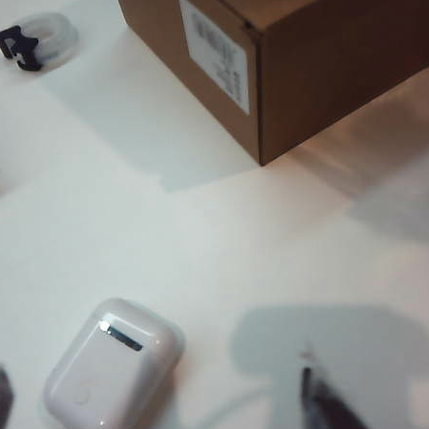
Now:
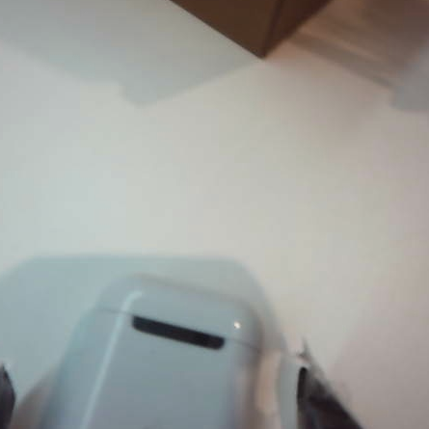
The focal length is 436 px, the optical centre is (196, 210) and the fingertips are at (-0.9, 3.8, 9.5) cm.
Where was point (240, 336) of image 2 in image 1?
[155, 348]
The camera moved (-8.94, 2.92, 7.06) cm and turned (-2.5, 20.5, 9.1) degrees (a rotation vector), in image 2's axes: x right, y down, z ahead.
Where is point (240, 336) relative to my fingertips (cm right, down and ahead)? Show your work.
Same point in image 1: (155, 348)
Lens distortion: small
Without the rotation = (155, 348) rotated by (2.5, -20.5, -9.1) degrees = (11, 357)
Parallax in x = 11 - 240 = -229 px
Pixels from centre = 11 - 196 = -185 px
Depth = (focal length · move right - pixels from centre · move ahead) / parallax = (436 · (-8.94) - (-185) · 7.06) / (-229) = (-3897.84 - (-1306.1)) / (-229) = -2591.74 / (-229) = 11.3 cm
Right of the camera = (x - centre x) · depth / focal length = (240 - 196) · 11.3 / 436 = 1.1 cm
Down from the camera = (y - centre y) · depth / focal length = (336 - 210) · 11.3 / 436 = 3.3 cm
From the fingertips = (right, down, depth) - fingertips = (1.1, 3.3, 11.3) - (-0.9, 3.8, 9.5) = (2.0, -0.5, 1.8) cm
Would closing now pinch that exact spot? no
